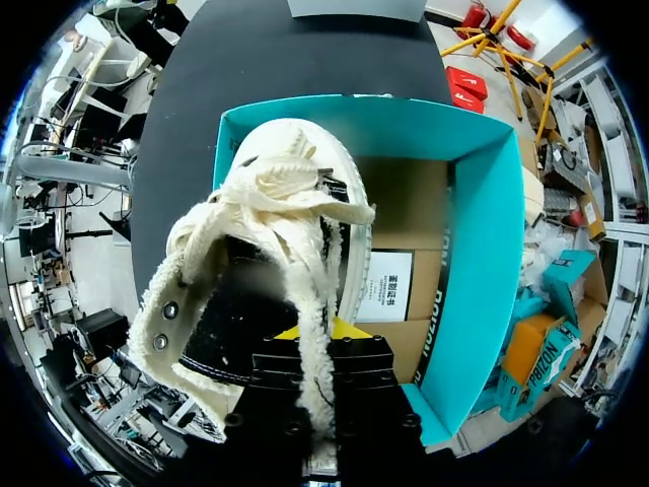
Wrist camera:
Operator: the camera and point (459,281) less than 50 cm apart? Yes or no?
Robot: yes
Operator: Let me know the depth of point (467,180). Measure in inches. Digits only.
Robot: 8.9
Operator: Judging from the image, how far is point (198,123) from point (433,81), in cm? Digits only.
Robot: 45.0
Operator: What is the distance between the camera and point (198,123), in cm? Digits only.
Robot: 31.5
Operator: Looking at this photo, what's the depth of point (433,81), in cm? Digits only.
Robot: 27.1
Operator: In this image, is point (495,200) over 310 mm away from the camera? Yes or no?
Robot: no
